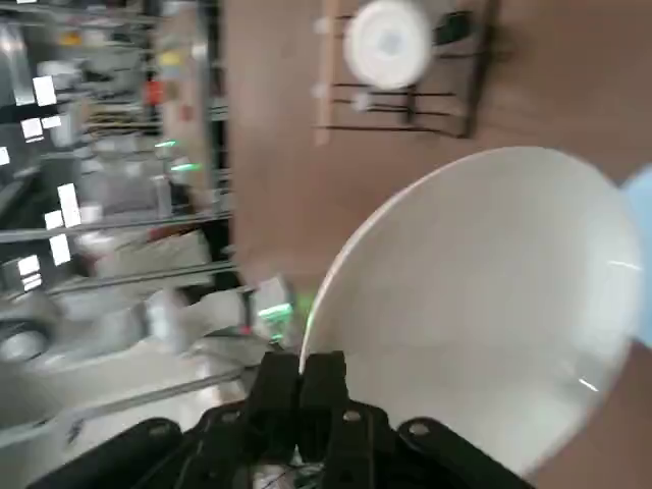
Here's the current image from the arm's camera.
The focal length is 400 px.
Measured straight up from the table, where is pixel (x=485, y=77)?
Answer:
0.0 cm
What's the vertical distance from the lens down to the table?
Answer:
39.7 cm
